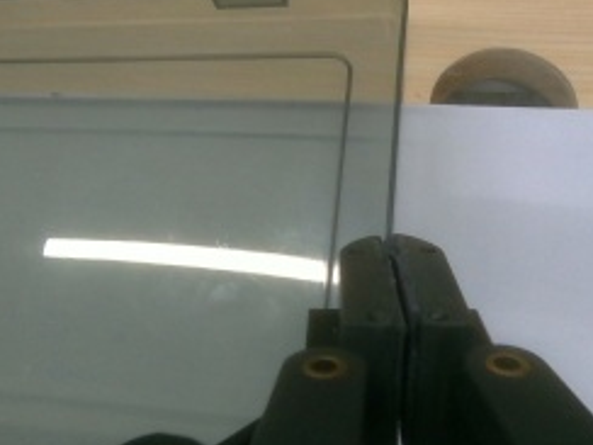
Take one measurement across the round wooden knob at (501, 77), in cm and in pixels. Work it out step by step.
True size: about 4.4 cm
Opposite edges: (441, 76), (567, 79)
Size in the image = sqrt((567 - 441)^2 + (79 - 76)^2) = 126 px
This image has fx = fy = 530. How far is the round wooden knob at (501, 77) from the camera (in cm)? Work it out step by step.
Depth = focal length * true size / size in the image = 530 * 4.4 / 126 = 18.5 cm
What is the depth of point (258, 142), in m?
0.167
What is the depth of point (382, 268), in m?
0.094
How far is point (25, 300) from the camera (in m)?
0.163
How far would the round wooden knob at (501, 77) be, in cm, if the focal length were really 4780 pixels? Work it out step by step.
Depth = focal length * true size / size in the image = 4780 * 4.4 / 126 = 166.9 cm
